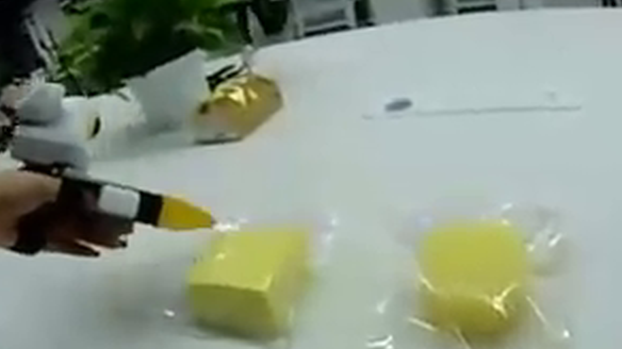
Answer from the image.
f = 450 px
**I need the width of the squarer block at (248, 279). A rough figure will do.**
0.09 m wide.

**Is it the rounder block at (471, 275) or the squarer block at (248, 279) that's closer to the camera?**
The rounder block is closest.

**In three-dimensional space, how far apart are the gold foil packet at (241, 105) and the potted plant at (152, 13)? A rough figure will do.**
Close to 0.26 m.

